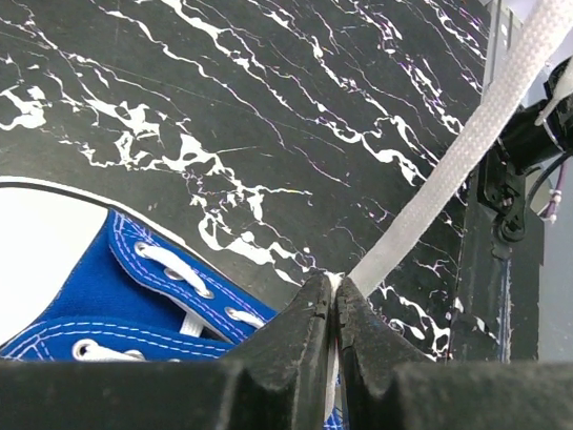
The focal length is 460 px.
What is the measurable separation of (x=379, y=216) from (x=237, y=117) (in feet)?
0.43

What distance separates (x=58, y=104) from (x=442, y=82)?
15.00 inches

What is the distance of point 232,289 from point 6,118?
138 mm

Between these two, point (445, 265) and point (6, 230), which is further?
point (445, 265)

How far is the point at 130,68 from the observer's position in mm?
284

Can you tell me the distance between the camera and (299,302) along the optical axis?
119mm

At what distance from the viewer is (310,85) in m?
0.37

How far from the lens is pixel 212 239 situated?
10.72 inches

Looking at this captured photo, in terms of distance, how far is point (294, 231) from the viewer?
306 mm

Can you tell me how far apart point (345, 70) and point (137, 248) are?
0.868 feet

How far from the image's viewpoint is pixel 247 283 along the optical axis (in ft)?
0.90

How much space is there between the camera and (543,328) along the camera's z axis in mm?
426

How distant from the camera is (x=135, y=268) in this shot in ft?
0.65

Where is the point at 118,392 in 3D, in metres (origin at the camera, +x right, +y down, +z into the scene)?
(-0.012, 0.013, 0.033)

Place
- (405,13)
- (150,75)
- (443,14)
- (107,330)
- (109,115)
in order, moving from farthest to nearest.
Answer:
1. (443,14)
2. (405,13)
3. (150,75)
4. (109,115)
5. (107,330)

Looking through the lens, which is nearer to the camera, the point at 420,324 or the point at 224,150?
the point at 224,150

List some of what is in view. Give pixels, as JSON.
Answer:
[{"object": "white lace", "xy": [490, 111]}]

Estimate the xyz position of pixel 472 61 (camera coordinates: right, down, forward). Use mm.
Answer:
(231, -190, 544)
